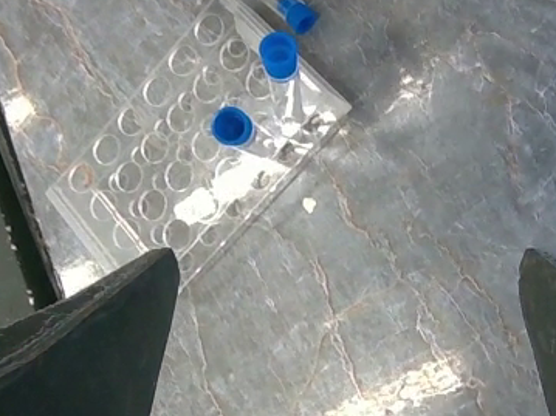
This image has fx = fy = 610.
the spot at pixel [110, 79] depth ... 34 cm
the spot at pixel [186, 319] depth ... 31 cm
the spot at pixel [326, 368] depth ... 28 cm
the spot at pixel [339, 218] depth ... 28 cm
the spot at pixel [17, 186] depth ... 37 cm
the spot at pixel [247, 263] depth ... 30 cm
